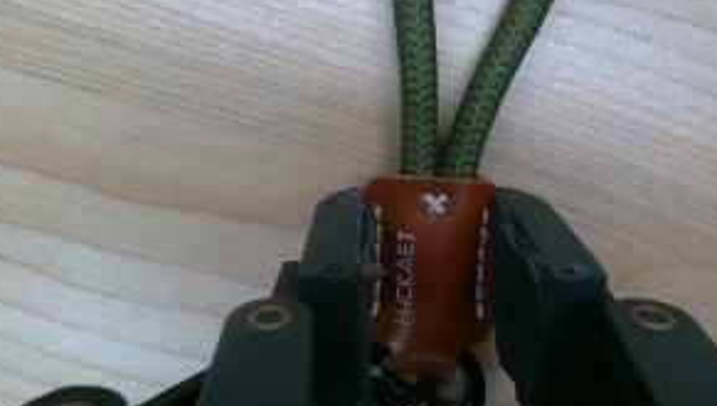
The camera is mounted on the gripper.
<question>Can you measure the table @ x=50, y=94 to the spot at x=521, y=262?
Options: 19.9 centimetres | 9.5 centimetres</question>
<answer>9.5 centimetres</answer>
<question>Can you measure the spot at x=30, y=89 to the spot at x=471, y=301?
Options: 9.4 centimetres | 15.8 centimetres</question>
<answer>9.4 centimetres</answer>
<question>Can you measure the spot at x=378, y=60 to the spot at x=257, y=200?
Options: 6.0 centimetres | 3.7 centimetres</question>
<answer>3.7 centimetres</answer>
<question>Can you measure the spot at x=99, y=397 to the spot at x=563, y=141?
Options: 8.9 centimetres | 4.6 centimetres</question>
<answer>8.9 centimetres</answer>
